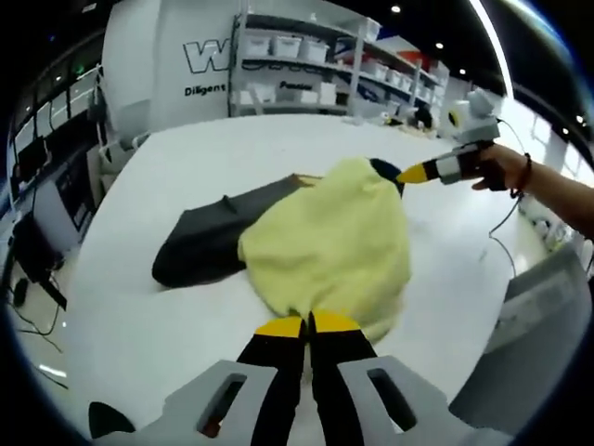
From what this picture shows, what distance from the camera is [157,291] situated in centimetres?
16.7

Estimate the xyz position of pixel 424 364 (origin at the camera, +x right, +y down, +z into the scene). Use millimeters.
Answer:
(123, 141, 128)

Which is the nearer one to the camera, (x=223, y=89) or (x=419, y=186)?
(x=419, y=186)

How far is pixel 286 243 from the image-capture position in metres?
0.196

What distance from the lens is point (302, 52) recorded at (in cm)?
163.1

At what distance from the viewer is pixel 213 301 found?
17.3cm

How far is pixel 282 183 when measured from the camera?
0.328 meters

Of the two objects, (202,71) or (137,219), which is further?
(202,71)

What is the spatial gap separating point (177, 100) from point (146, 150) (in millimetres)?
1975

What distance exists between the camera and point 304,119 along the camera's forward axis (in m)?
0.932

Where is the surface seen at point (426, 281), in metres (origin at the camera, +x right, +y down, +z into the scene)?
(0.163, 0.076, 0.211)

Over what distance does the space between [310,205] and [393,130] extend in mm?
1202

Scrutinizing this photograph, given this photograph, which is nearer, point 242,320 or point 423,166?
point 242,320

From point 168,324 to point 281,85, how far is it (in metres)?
2.940

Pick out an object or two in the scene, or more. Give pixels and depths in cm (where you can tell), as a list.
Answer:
- pale yellow garment (325, 242): 18.8 cm
- cable (501, 223)
- white table (139, 316)
- dark grey flat sheet (209, 242): 20.1 cm

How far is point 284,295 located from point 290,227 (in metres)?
0.072

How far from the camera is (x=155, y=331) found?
132 millimetres

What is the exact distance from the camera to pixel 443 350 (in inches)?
5.34
